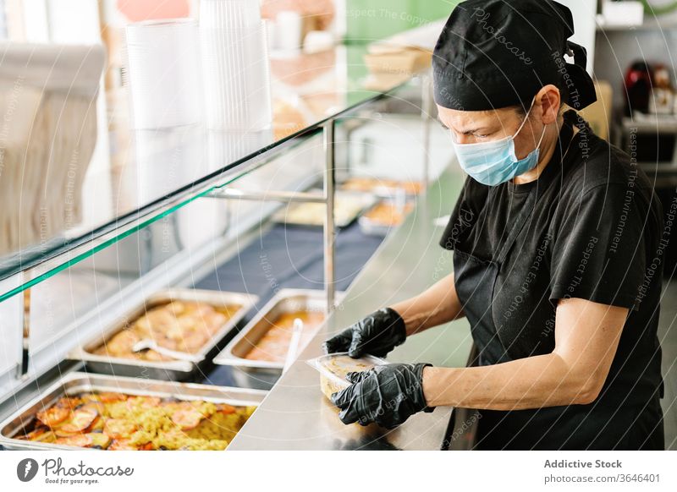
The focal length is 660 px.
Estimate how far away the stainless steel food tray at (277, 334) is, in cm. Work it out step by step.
Opposite edges: (326, 293), (244, 379)
Physical size across the line of sight ≈ 25.3 cm
Size in pixels = √((326 - 244)² + (379 - 293)²) = 119 px
Distance = focal length · physical size / size in pixels = 660 · 25.3 / 119 = 140.3 cm
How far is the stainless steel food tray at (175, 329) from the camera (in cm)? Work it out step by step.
Opposite edges: (70, 358), (257, 297)
Physical size across the line of sight ≈ 38.1 cm
Size in pixels = √((257 - 70)² + (358 - 297)²) = 197 px
Distance = focal length · physical size / size in pixels = 660 · 38.1 / 197 = 127.6 cm
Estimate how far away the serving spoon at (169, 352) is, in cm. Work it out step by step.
Opposite edges: (132, 345), (199, 358)
Physical size across the line of sight ≈ 13.8 cm
Size in pixels = √((199 - 132)² + (358 - 345)²) = 68 px
Distance = focal length · physical size / size in pixels = 660 · 13.8 / 68 = 133.9 cm
